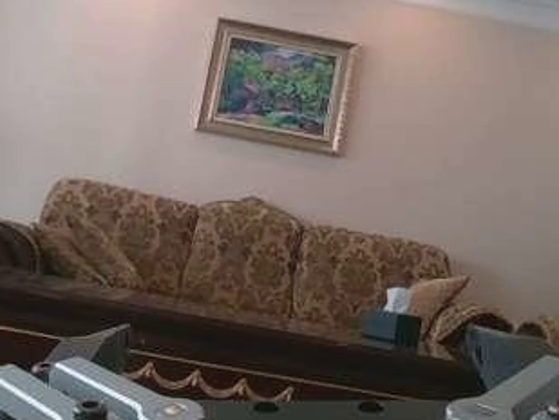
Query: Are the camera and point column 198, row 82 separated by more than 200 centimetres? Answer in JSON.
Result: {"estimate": true}
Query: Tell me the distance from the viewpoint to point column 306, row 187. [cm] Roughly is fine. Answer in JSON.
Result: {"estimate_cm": 379}
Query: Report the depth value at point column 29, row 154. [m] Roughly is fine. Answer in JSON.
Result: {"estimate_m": 3.72}
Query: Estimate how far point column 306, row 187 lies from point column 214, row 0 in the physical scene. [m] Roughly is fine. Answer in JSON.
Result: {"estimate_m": 1.16}
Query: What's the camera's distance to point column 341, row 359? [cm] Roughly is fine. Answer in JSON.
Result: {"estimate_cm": 163}
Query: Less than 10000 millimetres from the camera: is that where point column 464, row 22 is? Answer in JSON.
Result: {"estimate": true}
